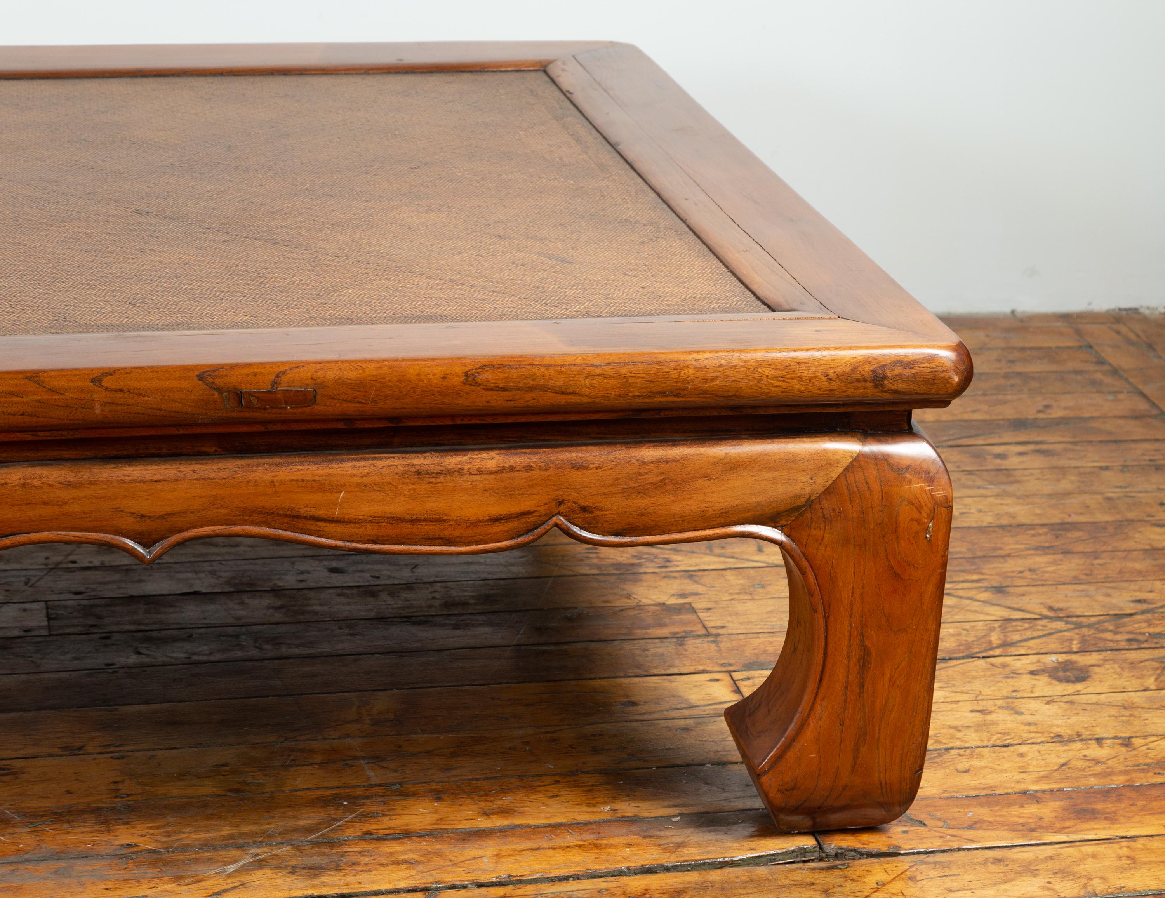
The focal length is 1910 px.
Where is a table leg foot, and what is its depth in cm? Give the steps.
Location: (854, 646)
Edge pixels: (812, 828), (903, 437)
Size in the image = sqrt((903 - 812)^2 + (828 - 437)^2) = 401 px
Physical size ≈ 32.0 cm
Distance = focal length * physical size / size in the image = 1910 * 32.0 / 401 = 152.4 cm
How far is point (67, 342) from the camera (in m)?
1.37
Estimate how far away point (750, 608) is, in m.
1.95
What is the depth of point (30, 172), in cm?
173.3
